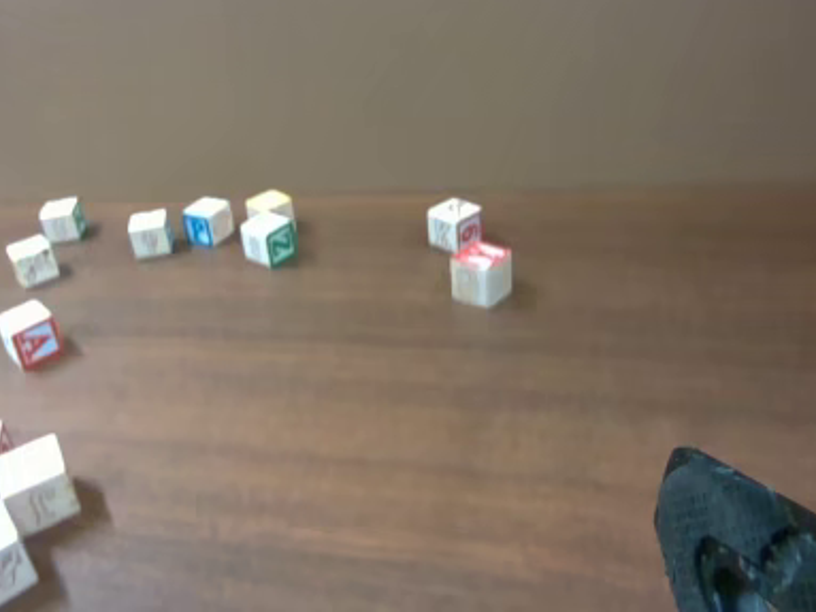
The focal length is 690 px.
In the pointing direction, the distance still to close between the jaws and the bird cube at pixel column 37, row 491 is 168 mm.
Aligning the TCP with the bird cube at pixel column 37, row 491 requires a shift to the left.
